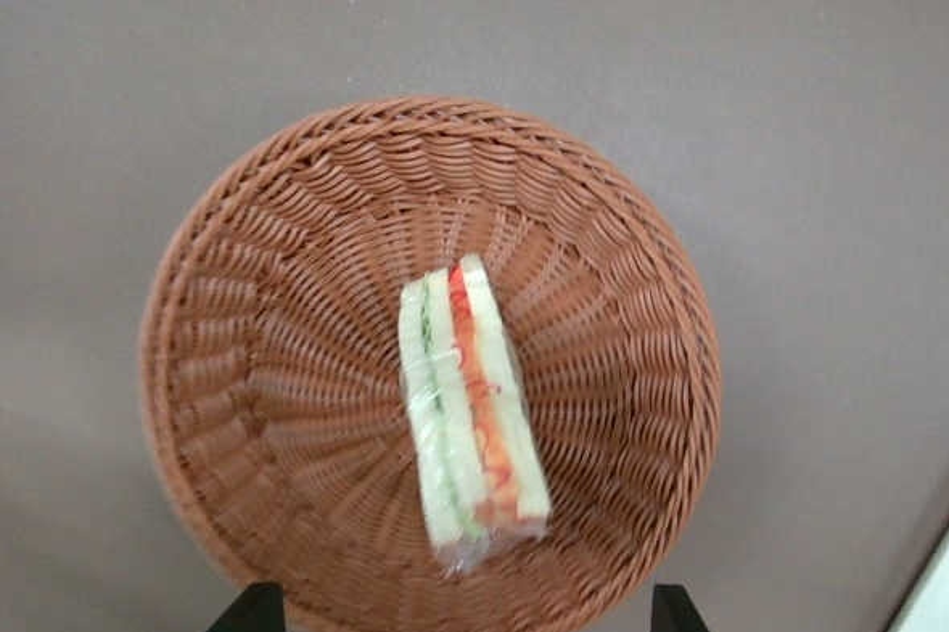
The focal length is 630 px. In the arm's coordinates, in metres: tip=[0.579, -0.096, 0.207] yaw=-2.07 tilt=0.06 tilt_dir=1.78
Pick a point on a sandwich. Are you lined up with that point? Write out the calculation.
Sandwich: at (468, 418)
Going straight down, the gripper lands at: (497, 480)
Gap right in the image ≈ -0.013 m
Gap up in the image ≈ 0.020 m
Image right, in the arm's axes = (cos(yaw), sin(yaw)) = (cos(-2.07), sin(-2.07)) = (-0.479, -0.878)
Image up, in the arm's axes = (-sin(yaw), cos(yaw)) = (0.878, -0.479)
Move = gap right · image right + gap up · image up = -0.013 · (-0.479, -0.878) + 0.020 · (0.878, -0.479) = (0.024, 0.002) m
Target = tip + move = (0.579, -0.096) + (0.024, 0.002) = (0.603, -0.094) m
Distance to move = √(0.024² + 0.002²) = 0.024 m
Lined up (within 0.02 m)? 0.024 ≥ 0.02, so no
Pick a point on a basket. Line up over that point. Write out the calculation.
Basket: at (211, 322)
Going straight down, the gripper lands at: (497, 480)
Gap right in the image ≈ -0.156 m
Gap up in the image ≈ 0.057 m
Image right, in the arm's axes = (cos(yaw), sin(yaw)) = (cos(-2.07), sin(-2.07)) = (-0.479, -0.878)
Image up, in the arm's axes = (-sin(yaw), cos(yaw)) = (0.878, -0.479)
Move = gap right · image right + gap up · image up = -0.156 · (-0.479, -0.878) + 0.057 · (0.878, -0.479) = (0.125, 0.110) m
Target = tip + move = (0.579, -0.096) + (0.125, 0.110) = (0.704, 0.014) m
Distance to move = √(0.125² + 0.110²) = 0.167 m
Lined up already (within 0.02 m)? 0.167 ≥ 0.02, so no
